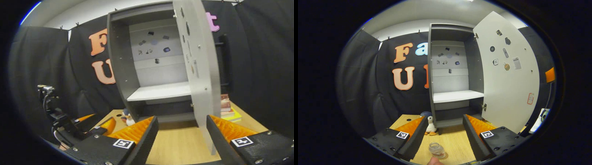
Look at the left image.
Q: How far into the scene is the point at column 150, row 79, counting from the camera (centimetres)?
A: 100.3 centimetres
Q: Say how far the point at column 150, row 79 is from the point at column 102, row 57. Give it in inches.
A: 24.2 inches
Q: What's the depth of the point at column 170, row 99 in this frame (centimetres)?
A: 112.2 centimetres
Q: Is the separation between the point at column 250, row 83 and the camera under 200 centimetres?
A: yes
